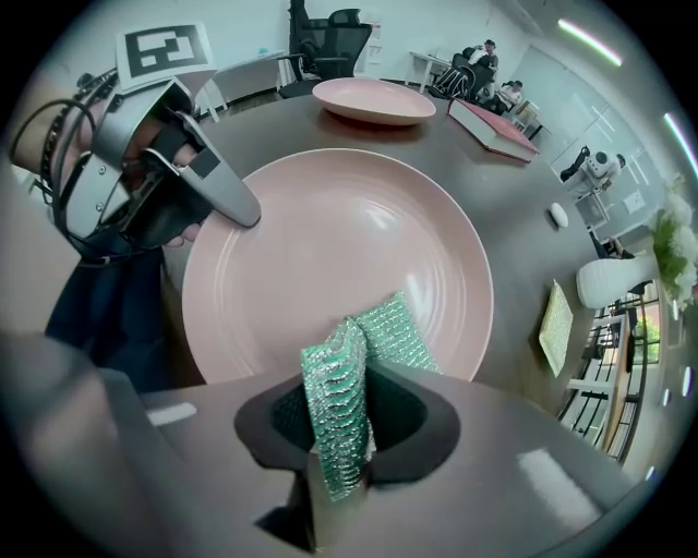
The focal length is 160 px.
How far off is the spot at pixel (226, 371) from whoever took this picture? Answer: 103 millimeters
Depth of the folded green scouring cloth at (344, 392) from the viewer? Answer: 74 millimeters
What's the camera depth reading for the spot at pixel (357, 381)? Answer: 80 millimeters
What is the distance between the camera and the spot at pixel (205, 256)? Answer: 116 millimeters
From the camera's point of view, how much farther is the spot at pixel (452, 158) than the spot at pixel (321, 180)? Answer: 68 millimeters
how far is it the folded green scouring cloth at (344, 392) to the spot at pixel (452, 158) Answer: 351 millimeters
